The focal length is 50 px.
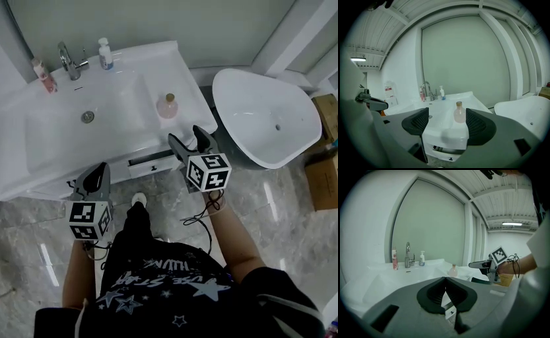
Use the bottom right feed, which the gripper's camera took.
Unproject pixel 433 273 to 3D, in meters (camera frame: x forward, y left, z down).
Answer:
(0.545, 0.138, 0.232)

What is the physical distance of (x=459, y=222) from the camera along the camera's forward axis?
114.8cm

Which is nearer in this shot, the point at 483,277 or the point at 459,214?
the point at 483,277

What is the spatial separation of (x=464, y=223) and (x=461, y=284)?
1.659m

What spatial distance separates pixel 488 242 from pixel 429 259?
4.225 metres

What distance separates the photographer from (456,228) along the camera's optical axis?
1089 millimetres

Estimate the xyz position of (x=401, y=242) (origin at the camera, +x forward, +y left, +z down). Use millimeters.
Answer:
(516, 565, -147)

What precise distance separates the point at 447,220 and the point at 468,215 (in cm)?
87.7

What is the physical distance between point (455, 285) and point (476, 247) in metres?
2.335

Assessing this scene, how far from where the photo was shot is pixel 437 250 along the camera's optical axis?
85.6cm

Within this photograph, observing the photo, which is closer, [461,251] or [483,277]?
[483,277]

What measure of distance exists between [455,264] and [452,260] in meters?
0.193

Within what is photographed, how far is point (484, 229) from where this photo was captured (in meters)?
2.226

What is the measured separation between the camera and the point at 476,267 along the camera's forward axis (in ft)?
0.737

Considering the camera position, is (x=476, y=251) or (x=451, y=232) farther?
(x=476, y=251)

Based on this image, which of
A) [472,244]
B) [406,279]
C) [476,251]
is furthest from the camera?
[476,251]

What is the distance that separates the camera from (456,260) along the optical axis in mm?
1212

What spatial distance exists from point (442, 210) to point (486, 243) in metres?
3.415

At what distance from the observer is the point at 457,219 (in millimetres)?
1082

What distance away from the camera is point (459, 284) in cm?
7.1

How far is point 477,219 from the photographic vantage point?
1786mm

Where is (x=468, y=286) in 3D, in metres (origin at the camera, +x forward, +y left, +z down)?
(0.063, -0.035, 0.050)

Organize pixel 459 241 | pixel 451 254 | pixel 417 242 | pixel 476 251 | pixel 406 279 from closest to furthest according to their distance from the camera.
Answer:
pixel 406 279 < pixel 417 242 < pixel 451 254 < pixel 459 241 < pixel 476 251
